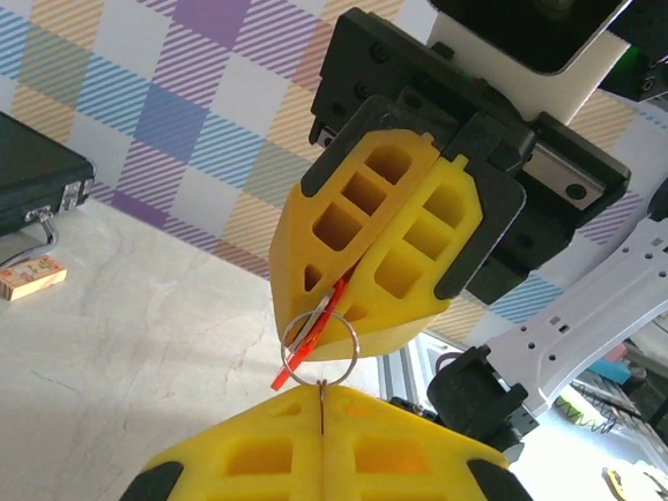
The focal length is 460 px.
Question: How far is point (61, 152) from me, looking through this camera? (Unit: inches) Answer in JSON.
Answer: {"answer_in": 20.8}

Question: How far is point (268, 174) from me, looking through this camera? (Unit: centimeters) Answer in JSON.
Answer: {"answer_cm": 66.7}

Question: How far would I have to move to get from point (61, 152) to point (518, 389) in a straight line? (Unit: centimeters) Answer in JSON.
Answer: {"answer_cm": 55.6}

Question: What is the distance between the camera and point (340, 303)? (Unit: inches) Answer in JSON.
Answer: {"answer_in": 4.4}

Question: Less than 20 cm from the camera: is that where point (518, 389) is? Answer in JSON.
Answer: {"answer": false}

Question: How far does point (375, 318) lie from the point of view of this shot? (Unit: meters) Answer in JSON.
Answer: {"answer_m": 0.112}

